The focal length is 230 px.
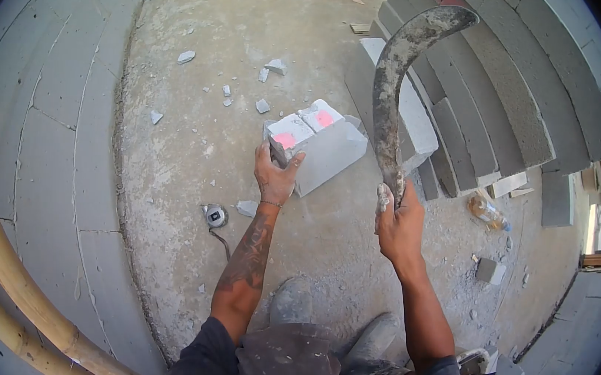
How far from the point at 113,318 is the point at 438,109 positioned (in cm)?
100.1

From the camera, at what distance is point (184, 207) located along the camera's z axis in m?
0.581

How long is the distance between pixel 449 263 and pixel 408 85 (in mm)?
529

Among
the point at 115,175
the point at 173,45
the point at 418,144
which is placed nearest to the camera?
the point at 418,144

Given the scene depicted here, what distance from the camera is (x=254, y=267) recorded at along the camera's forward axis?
1.217 ft

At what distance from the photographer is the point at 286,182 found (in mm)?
422

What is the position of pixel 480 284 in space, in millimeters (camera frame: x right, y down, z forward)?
(623, 325, 545)

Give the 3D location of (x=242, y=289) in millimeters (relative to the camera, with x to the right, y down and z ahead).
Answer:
(-95, 168, 341)

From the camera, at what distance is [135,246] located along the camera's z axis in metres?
0.552

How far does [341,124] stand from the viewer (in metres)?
0.433

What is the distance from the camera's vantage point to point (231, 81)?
25.48 inches

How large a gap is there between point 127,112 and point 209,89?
335 mm

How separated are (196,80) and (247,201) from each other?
45.4 cm

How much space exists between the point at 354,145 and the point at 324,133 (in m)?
0.141

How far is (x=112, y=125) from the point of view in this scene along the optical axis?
1.859 feet

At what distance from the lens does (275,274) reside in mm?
558

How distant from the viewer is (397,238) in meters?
0.271

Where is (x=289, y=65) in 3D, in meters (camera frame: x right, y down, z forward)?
(-0.031, -0.393, 0.657)

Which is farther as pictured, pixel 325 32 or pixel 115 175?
pixel 325 32

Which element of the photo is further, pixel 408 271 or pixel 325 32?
pixel 325 32

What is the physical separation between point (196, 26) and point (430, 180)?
3.346ft

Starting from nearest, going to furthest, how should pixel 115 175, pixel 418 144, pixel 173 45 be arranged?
pixel 418 144 < pixel 115 175 < pixel 173 45

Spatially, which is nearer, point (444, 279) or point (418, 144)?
point (418, 144)
